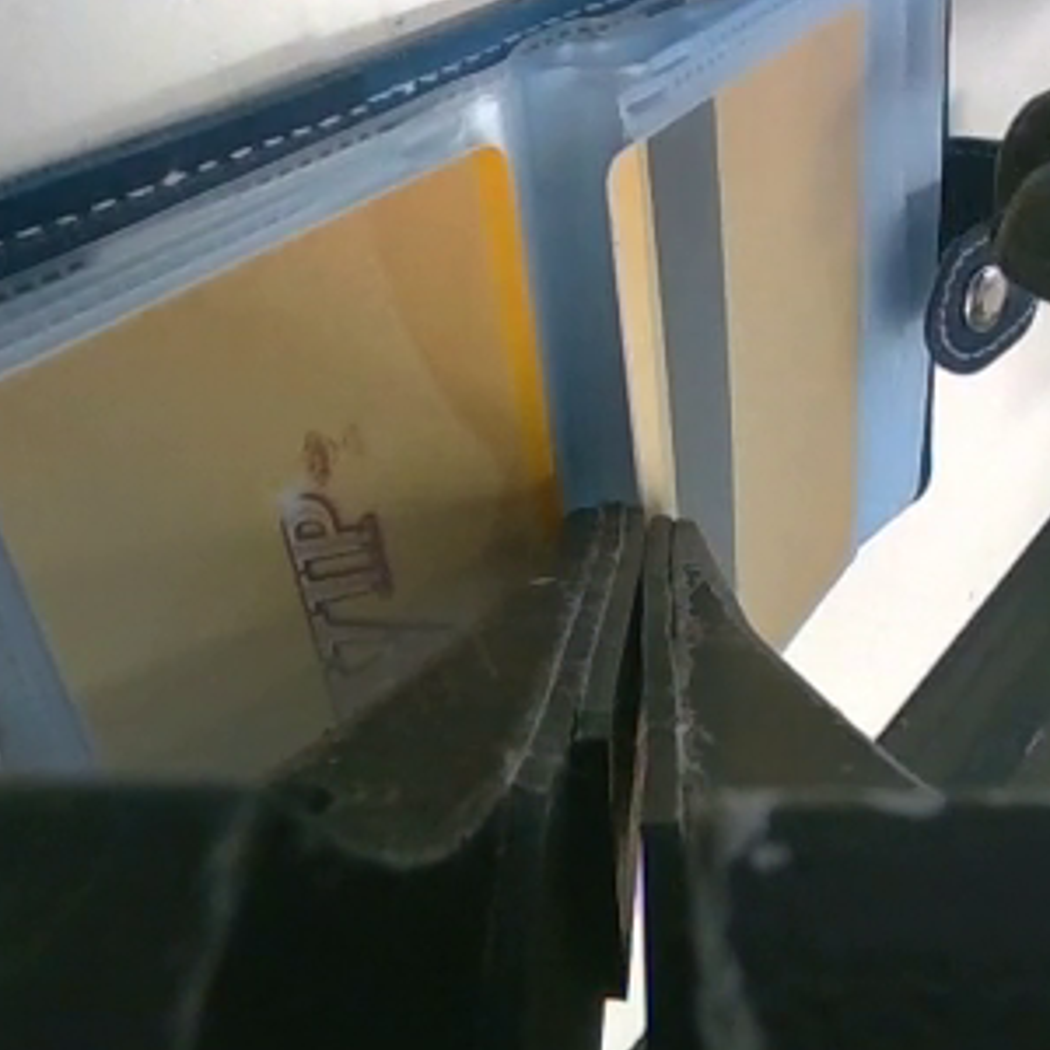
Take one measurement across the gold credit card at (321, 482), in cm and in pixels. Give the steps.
Physical size: about 5.3 cm
Opposite edges: (37, 616), (541, 380)
Size in the image = sqrt((541 - 37)^2 + (616 - 380)^2) = 557 px
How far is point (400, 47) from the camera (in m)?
0.12
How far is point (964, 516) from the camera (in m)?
0.26
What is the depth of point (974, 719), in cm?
30.0
